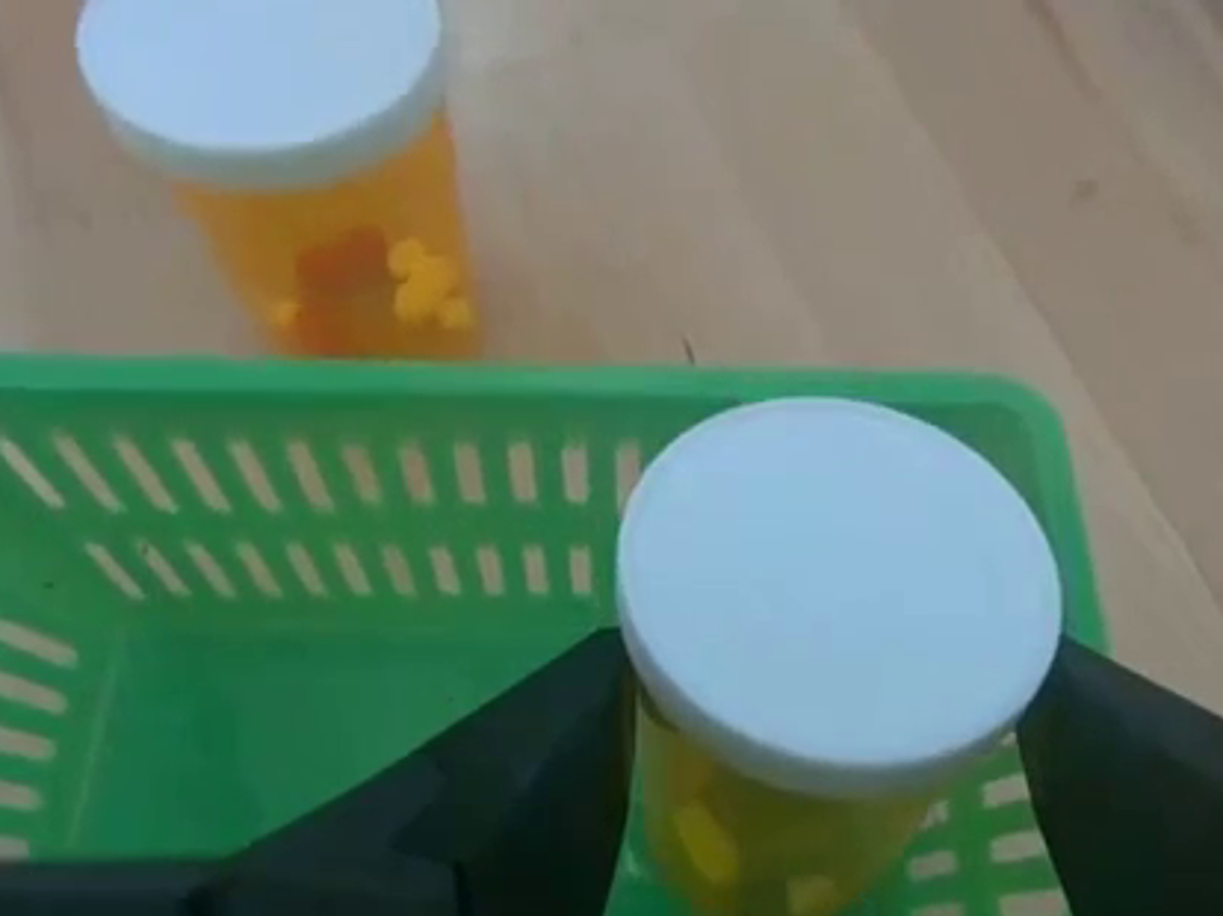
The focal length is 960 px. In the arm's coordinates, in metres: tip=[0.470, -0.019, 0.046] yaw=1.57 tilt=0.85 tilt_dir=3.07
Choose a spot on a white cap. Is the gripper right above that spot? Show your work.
White cap: pixel (834, 592)
Spot straight below the gripper: (824, 694)
Offset right in the picture ≈ -0.003 m
Offset up in the picture ≈ 0.001 m
Picture right, in the arm's axes = (cos(yaw), sin(yaw)) = (cos(1.57), sin(1.57)) = (0.001, 1.000)
Picture up, in the arm's axes = (-sin(yaw), cos(yaw)) = (-1.000, 0.001)
Move = offset right · picture right + offset up · picture up = -0.003 · (0.001, 1.000) + 0.001 · (-1.000, 0.001) = (-0.001, -0.003) m
Target = tip + move = (0.470, -0.019) + (-0.001, -0.003) = (0.469, -0.022) m
Distance to move = √((-0.001)² + (-0.003)²) = 0.003 m
Lined up (within 0.02 m)? 0.003 < 0.02, so yes
